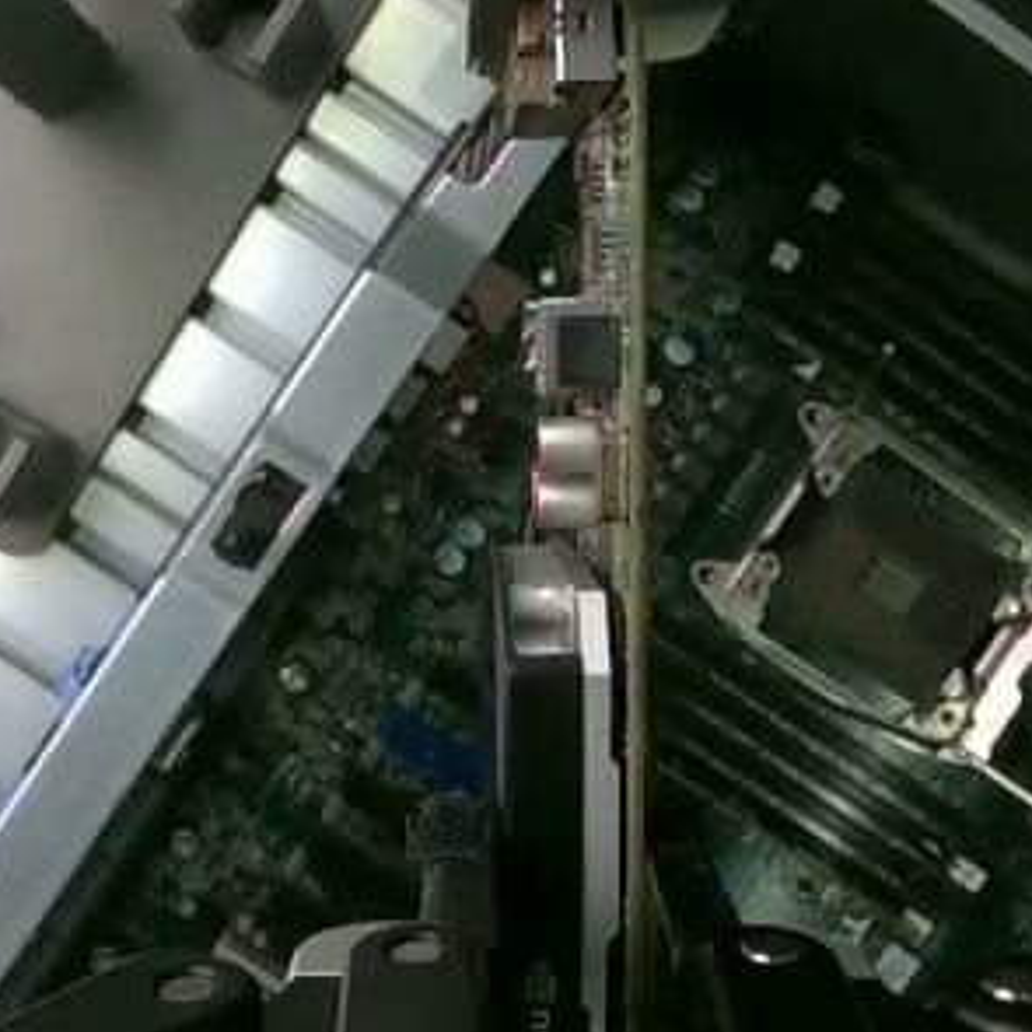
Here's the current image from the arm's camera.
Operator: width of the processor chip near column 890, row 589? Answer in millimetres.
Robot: 63 mm
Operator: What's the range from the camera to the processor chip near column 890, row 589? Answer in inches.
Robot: 16.0 in
